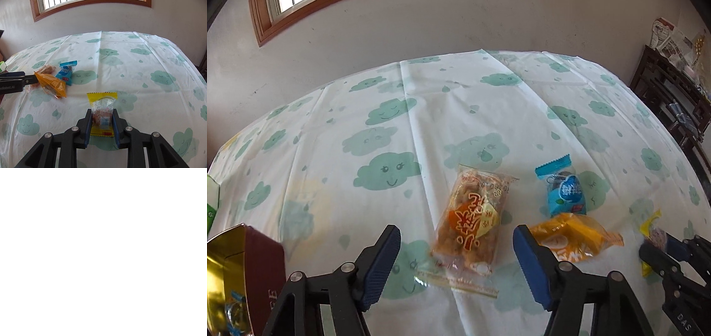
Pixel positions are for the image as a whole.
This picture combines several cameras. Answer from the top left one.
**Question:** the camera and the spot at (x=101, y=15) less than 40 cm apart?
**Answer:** no

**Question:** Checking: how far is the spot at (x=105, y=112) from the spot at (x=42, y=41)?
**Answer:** approximately 146.7 cm

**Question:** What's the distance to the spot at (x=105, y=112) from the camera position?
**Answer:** approximately 10.6 cm

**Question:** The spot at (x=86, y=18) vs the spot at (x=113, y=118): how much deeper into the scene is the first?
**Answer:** approximately 75.9 cm

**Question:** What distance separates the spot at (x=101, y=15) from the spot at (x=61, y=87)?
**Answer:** approximately 106.0 cm

